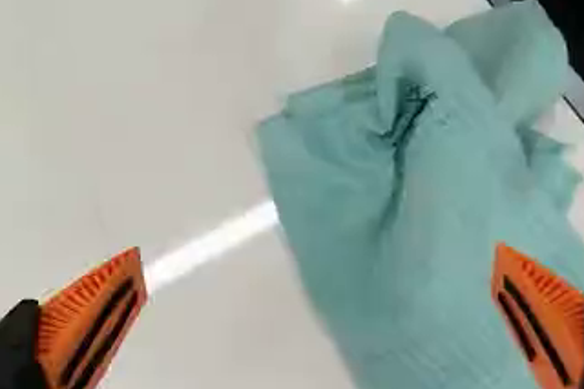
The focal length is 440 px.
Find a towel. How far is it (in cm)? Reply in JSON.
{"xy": [413, 163], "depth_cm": 23.5}
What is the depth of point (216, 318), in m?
0.27
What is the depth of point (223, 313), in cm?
26.7
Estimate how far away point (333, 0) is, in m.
0.32
